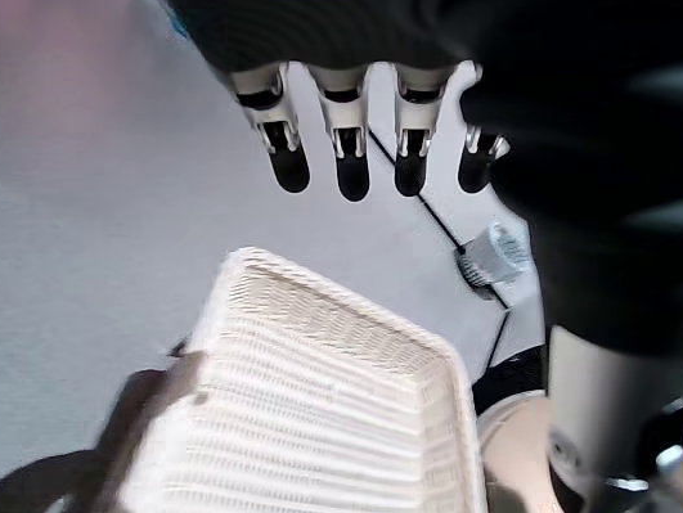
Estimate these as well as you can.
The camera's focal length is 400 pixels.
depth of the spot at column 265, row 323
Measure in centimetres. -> 41.1 centimetres
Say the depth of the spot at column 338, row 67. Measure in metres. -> 0.080 metres
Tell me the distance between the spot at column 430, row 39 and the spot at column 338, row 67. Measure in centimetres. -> 1.9 centimetres
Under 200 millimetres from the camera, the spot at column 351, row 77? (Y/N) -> Y
